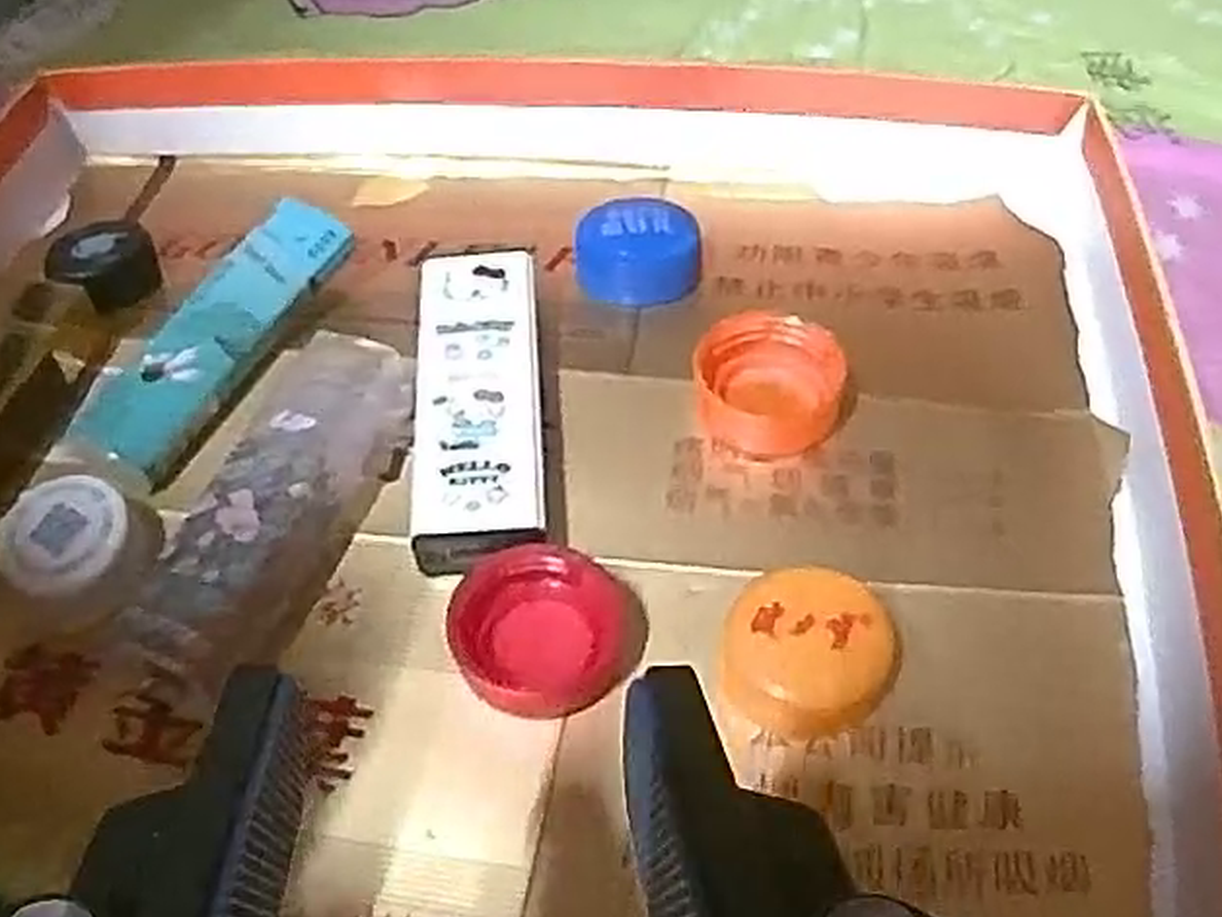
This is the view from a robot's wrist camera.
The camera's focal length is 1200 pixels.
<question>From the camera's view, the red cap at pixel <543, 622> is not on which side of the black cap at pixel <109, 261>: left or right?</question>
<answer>Left</answer>
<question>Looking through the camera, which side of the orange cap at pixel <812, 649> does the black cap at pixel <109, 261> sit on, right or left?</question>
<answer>Left</answer>
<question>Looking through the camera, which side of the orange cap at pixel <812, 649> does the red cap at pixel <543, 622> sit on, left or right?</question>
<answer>Left</answer>
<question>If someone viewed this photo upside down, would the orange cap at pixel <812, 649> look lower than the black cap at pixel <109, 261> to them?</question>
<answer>No</answer>
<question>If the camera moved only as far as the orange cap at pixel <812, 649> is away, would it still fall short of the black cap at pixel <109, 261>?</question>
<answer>Yes</answer>
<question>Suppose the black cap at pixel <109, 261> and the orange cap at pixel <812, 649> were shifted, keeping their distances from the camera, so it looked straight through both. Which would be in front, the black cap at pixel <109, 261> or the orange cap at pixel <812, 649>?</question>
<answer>The orange cap</answer>
